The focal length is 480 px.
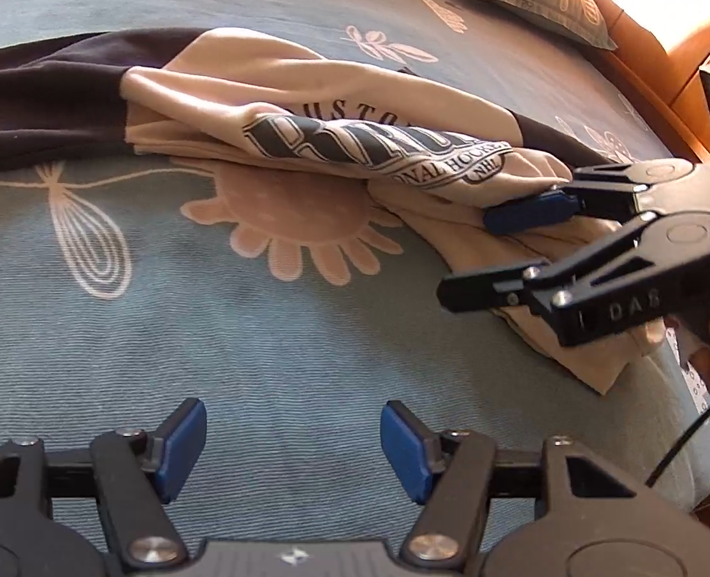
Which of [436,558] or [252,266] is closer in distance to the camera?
[436,558]

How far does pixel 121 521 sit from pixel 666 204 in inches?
9.86

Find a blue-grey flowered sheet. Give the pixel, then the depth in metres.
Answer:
[234, 327], 0.219 metres

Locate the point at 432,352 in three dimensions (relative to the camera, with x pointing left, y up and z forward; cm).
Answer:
(-4.3, -3.5, 25.8)

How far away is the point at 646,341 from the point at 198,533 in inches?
10.97

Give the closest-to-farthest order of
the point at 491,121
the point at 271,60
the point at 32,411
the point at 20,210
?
1. the point at 32,411
2. the point at 20,210
3. the point at 271,60
4. the point at 491,121

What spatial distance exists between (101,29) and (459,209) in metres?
0.335

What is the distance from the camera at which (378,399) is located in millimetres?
229

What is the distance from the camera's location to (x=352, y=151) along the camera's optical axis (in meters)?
0.255

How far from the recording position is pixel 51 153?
22.3 cm

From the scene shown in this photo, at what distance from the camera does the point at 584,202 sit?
247 millimetres

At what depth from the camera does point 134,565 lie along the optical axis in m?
0.052

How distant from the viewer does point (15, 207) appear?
0.201 m

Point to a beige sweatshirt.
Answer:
[299,116]

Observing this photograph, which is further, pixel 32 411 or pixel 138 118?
pixel 138 118

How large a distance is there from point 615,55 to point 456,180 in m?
1.025

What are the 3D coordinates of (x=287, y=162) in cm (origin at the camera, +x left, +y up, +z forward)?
(4.1, 7.8, 28.4)

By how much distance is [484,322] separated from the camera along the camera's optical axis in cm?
28.8

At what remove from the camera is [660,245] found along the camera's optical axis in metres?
0.167
